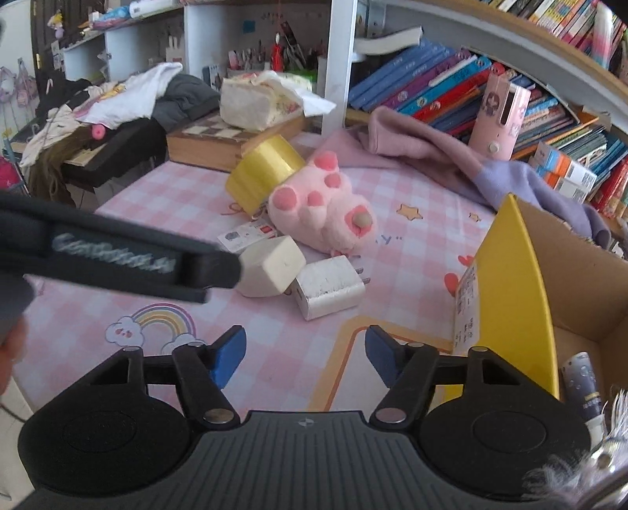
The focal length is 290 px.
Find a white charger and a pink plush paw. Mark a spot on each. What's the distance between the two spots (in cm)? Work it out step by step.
White charger: at (328, 286), depth: about 23.1 cm
Pink plush paw: at (323, 209), depth: about 25.4 cm
Gap in the image plane: about 6.5 cm
Depth gap = 25.4 - 23.1 = 2.3 cm
Total distance = sqrt(gap in the image plane^2 + depth gap^2) = sqrt(6.5^2 + 2.3^2) = 6.9 cm
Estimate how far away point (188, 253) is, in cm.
9.3
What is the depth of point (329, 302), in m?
0.230
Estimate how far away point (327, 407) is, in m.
0.187
